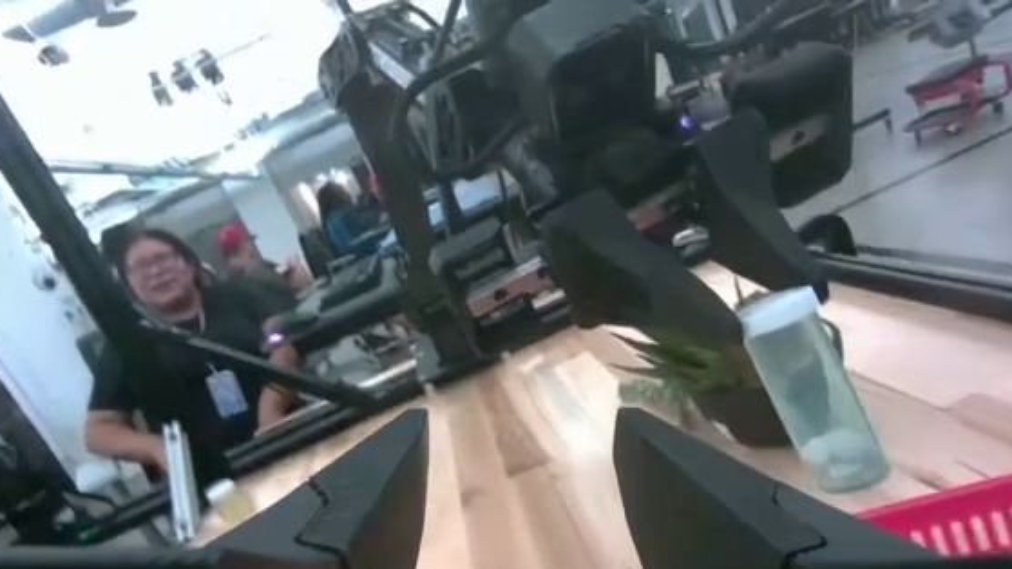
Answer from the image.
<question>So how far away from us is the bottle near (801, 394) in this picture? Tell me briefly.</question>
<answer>Estimated at 18.0 cm.</answer>
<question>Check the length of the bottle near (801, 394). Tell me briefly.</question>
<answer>Best guess, 6.5 cm.</answer>
